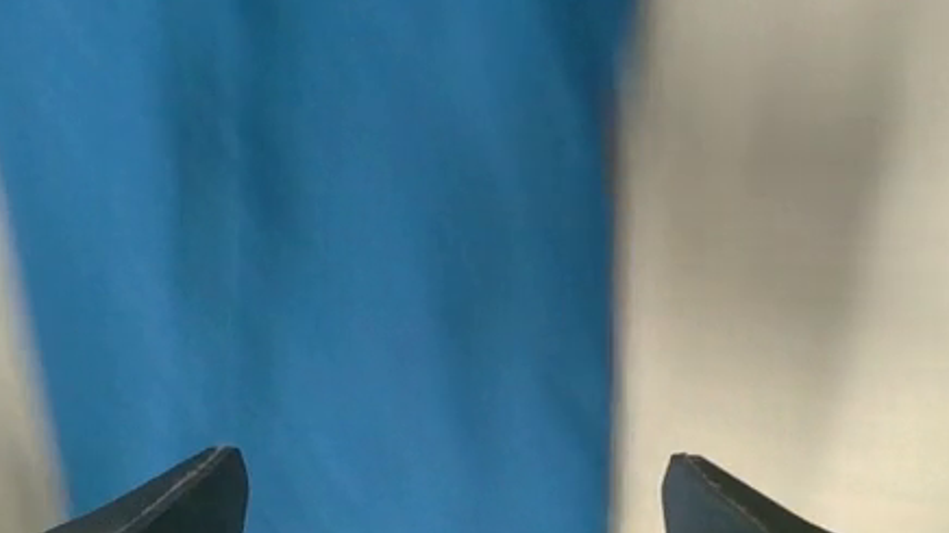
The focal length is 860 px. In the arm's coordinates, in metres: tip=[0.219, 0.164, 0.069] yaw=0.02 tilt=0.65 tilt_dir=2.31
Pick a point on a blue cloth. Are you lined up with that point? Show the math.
Blue cloth: at (294, 83)
Spot straight below the gripper: (566, 357)
Offset right in the image: about -0.068 m
Offset up in the image: about 0.058 m
Image right, in the arm's axes = (cos(yaw), sin(yaw)) = (cos(0.02), sin(0.02)) = (1.000, 0.020)
Image up, in the arm's axes = (-sin(yaw), cos(yaw)) = (-0.020, 1.000)
Move = offset right * image right + offset up * image up = -0.068 * (1.000, 0.020) + 0.058 * (-0.020, 1.000) = (-0.069, 0.057) m
Target = tip + move = (0.219, 0.164) + (-0.069, 0.057) = (0.150, 0.221) m
Distance to move = sqrt((-0.069)^2 + 0.057^2) = 0.089 m
Lined up (within 0.02 m)? 0.089 >= 0.02, so no
